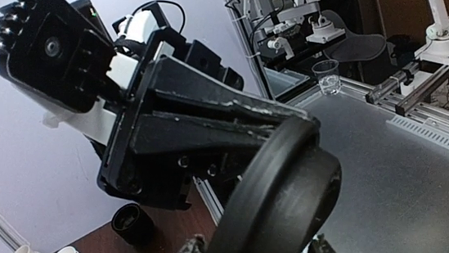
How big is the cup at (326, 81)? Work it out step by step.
Actual span ≈ 11.0 cm
Edges: (325, 61), (328, 94)
Span in pixels = √((328 − 325)² + (94 − 61)²) = 33 px
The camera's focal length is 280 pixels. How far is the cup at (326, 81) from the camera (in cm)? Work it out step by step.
Distance = focal length × actual span / span in pixels = 280 × 11.0 / 33 = 93.3 cm
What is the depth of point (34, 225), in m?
0.655
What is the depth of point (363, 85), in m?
0.838
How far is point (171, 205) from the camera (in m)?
0.154
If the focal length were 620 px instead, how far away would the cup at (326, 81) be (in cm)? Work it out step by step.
Distance = focal length × actual span / span in pixels = 620 × 11.0 / 33 = 206.7 cm
